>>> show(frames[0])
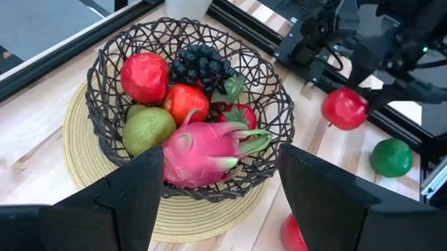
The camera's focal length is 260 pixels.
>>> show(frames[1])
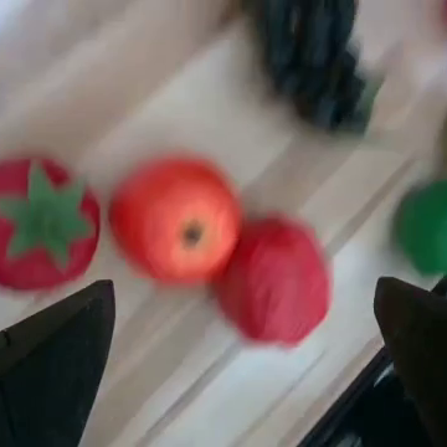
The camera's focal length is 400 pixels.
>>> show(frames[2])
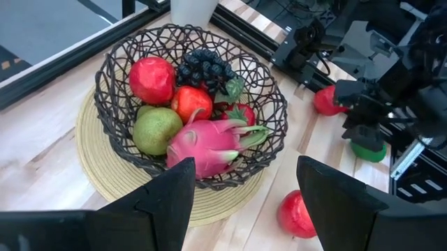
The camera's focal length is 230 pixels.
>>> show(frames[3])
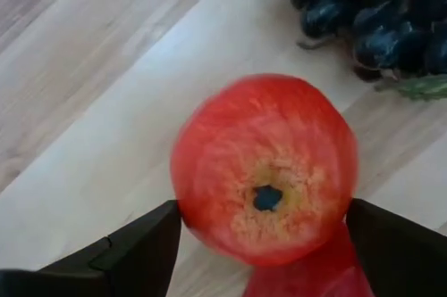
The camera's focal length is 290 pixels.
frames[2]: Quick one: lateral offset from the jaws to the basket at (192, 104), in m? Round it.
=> My estimate is 0.07 meters to the left.
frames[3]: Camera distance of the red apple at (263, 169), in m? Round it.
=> About 0.09 meters from the camera.
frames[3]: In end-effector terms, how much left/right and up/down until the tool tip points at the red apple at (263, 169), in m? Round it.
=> Move the gripper 0.00 meters to the left and 0.02 meters up.
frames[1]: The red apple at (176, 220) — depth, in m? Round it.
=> Roughly 0.20 meters from the viewpoint.
